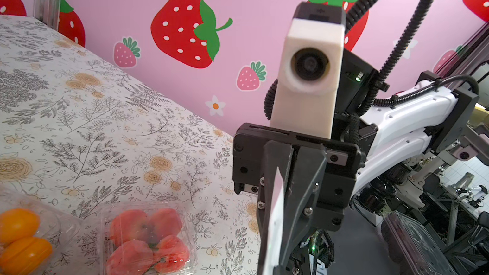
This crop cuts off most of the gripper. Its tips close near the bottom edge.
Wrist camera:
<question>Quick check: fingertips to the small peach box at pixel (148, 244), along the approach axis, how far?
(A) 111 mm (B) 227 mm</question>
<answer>(A) 111 mm</answer>
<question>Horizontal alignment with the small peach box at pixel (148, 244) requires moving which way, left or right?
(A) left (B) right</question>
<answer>(A) left</answer>
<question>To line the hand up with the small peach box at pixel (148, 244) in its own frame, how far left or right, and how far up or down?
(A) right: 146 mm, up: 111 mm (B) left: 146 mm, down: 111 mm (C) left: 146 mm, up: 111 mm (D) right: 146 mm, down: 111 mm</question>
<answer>(B) left: 146 mm, down: 111 mm</answer>
